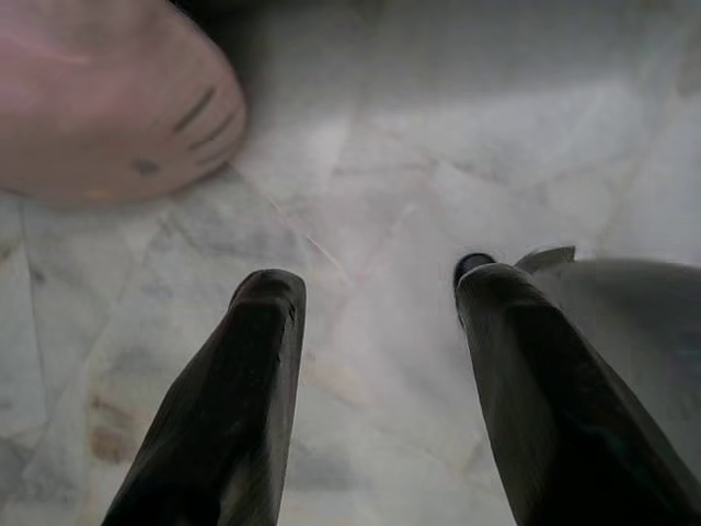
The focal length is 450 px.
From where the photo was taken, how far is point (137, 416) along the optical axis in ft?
2.365

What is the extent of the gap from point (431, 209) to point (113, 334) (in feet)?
1.796

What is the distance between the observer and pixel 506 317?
0.245 feet

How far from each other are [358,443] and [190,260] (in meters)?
0.381

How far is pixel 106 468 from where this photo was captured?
73.6 cm

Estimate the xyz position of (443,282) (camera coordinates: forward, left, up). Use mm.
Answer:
(633, -124, -26)

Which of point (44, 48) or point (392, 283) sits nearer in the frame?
point (44, 48)

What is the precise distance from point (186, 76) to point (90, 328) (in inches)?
18.59

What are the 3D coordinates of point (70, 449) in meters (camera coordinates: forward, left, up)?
(0.749, 0.483, -0.314)

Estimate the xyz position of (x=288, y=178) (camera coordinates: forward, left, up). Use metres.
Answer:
(0.664, 0.100, 0.128)

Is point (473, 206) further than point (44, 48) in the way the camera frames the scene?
Yes

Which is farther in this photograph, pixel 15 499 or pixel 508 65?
pixel 15 499

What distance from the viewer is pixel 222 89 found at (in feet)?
1.766

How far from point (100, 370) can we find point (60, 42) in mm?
530

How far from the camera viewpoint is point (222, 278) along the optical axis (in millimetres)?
685

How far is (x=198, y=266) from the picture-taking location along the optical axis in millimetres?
692

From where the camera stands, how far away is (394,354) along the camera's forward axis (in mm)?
650

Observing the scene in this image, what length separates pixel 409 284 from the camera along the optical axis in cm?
64.2

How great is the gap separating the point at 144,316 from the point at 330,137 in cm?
40.9

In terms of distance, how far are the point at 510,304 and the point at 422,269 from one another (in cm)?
56.4

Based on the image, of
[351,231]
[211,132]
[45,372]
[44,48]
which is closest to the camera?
[44,48]

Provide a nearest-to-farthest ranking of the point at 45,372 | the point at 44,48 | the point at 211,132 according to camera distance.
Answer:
1. the point at 44,48
2. the point at 211,132
3. the point at 45,372

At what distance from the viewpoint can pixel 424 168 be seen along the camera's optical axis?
0.632 m
